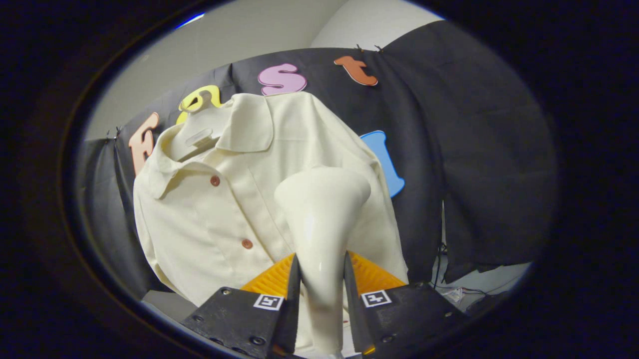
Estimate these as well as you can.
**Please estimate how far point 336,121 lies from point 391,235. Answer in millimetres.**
207 millimetres

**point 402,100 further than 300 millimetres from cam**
yes

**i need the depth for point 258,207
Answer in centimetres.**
17.9 centimetres

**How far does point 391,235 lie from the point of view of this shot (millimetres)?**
208 millimetres

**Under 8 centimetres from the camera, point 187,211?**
no

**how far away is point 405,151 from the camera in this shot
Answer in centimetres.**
60.8 centimetres

